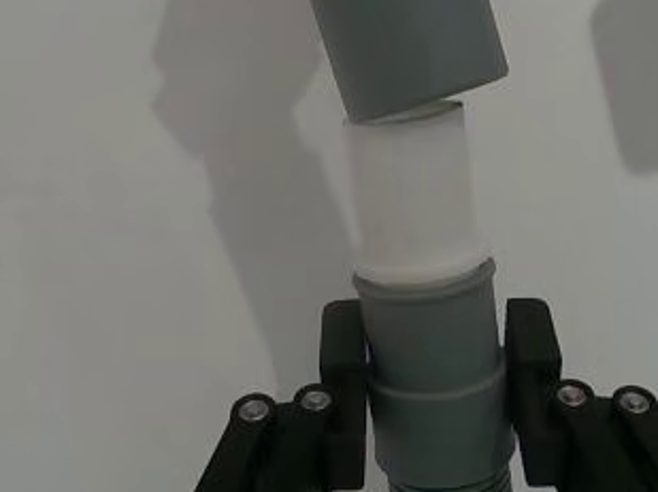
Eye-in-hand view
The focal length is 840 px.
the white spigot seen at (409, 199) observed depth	16 cm
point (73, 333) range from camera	24 cm
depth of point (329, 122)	23 cm
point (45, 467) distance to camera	24 cm
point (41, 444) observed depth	24 cm
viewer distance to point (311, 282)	23 cm
